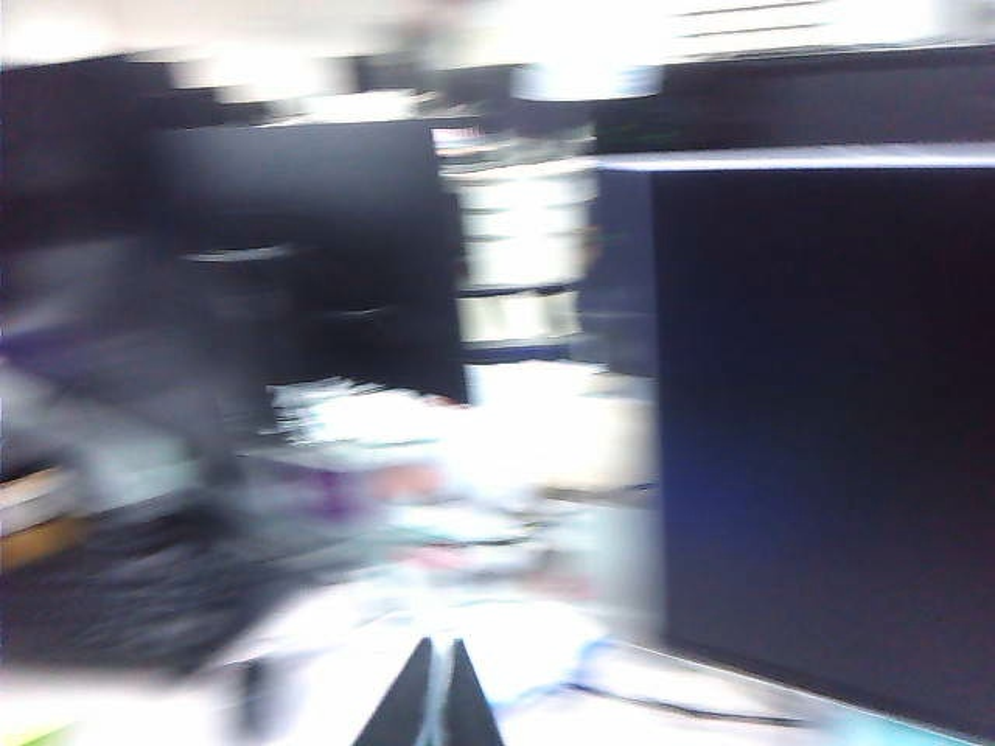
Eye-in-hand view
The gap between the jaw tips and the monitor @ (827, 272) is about 308 millimeters.
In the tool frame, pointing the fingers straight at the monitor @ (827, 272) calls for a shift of 159 millimeters to the right and 57 millimeters down.
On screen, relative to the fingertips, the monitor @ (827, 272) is higher.
